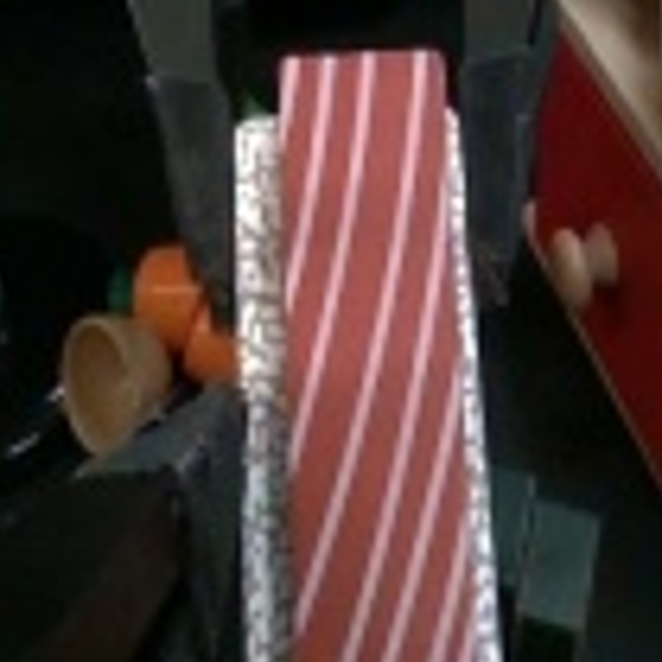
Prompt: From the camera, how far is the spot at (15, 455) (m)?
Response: Depth: 0.430 m.

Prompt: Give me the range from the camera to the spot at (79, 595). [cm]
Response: Depth: 9.1 cm.

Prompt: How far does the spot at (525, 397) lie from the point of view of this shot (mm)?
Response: Maybe 418 mm.

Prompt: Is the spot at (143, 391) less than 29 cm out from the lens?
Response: No

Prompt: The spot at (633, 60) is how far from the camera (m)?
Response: Its depth is about 0.337 m.

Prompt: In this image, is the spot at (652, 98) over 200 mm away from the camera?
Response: Yes

